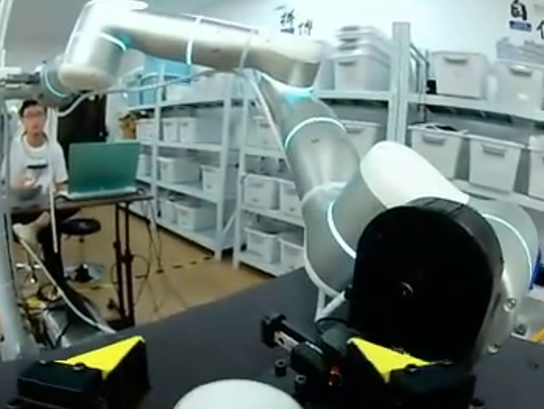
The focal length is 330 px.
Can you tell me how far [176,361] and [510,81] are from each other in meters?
1.77

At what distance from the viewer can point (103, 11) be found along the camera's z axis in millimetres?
498

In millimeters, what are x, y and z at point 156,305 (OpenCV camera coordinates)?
(-657, 570, 1734)

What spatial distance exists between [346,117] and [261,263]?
1.14m

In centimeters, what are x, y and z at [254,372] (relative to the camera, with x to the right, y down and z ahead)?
(-1.9, 20.9, 37.4)

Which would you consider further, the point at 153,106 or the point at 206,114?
the point at 153,106

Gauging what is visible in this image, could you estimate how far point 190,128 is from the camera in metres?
2.84

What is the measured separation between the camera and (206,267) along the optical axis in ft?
7.86

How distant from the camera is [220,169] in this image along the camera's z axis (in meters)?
2.57

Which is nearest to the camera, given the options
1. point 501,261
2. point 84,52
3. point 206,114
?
point 501,261

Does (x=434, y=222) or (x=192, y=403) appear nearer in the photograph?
(x=192, y=403)

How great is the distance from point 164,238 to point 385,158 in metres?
2.96

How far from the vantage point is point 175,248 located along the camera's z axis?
2732 mm

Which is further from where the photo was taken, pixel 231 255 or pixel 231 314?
pixel 231 255

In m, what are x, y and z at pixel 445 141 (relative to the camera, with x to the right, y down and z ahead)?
(0.857, -0.323, 1.450)

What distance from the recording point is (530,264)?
0.20 metres

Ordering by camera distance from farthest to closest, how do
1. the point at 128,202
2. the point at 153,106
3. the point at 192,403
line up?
the point at 153,106
the point at 128,202
the point at 192,403

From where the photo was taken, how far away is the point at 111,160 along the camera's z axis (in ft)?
4.48

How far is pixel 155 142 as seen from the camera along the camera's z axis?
3224 mm

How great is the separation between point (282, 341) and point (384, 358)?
8.9cm

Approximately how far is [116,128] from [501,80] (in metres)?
4.49

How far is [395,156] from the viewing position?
0.966 feet

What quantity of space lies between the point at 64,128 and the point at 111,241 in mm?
2068
